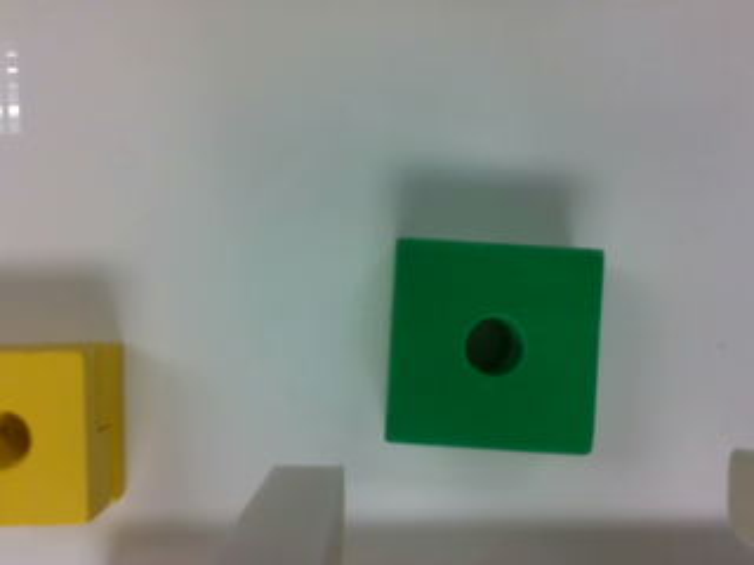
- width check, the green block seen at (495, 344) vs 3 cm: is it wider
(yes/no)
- Yes
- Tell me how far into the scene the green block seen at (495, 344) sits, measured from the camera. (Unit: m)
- Roughly 0.23 m
